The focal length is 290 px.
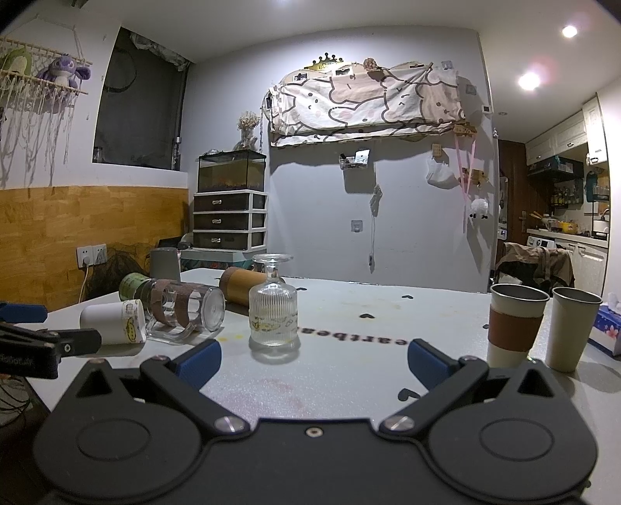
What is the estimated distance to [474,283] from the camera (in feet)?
3.992

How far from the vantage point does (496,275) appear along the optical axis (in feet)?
3.890

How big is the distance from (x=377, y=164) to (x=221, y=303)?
107.1 cm

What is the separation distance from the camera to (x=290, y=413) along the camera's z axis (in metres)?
0.252

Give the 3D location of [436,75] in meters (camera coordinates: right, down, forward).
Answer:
(0.563, -0.917, 1.053)

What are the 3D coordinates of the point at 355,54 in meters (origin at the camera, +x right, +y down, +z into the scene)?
(0.198, -1.105, 1.174)

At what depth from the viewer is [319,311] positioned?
551 mm

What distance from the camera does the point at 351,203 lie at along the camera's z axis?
1.338 meters

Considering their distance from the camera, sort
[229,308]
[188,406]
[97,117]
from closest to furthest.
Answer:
[188,406], [229,308], [97,117]

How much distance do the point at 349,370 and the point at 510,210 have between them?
3.420 m

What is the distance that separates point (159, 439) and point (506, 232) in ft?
11.916

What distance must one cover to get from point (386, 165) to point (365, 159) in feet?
0.340

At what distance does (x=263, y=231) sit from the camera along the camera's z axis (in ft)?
4.764

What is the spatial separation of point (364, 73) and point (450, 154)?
57.5 cm

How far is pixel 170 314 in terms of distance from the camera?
407mm

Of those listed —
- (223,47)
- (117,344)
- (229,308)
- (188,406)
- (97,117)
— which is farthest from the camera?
(223,47)

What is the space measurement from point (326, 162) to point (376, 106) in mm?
371

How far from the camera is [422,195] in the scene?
122.8 centimetres

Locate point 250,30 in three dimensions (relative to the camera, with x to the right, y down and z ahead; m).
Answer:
(-0.370, -1.335, 1.172)

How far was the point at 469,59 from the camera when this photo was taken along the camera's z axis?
3.283 ft

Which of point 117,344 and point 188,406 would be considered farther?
point 117,344

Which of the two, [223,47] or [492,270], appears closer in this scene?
[492,270]

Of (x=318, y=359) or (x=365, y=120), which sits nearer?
(x=318, y=359)
